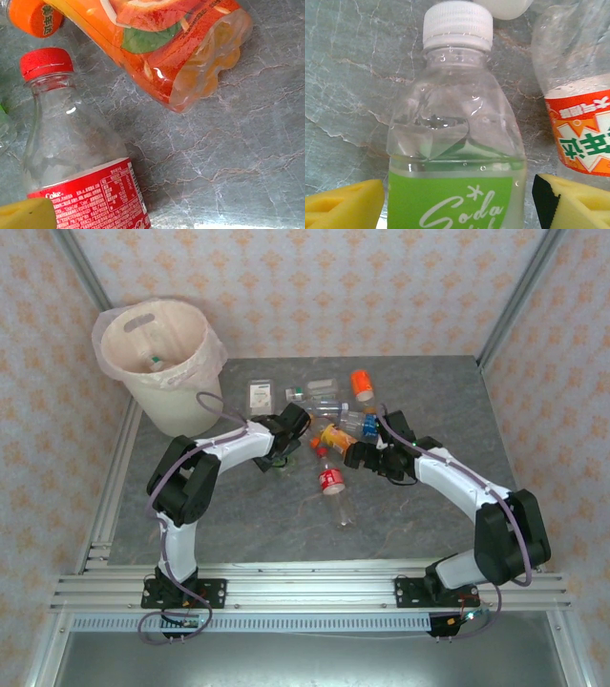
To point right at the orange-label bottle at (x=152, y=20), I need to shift 1.6 cm left and 5.6 cm up.
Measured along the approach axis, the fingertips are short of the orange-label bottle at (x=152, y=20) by 5.0 cm.
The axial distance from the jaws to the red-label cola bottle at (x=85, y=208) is 3.7 cm.
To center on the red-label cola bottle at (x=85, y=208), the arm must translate left.
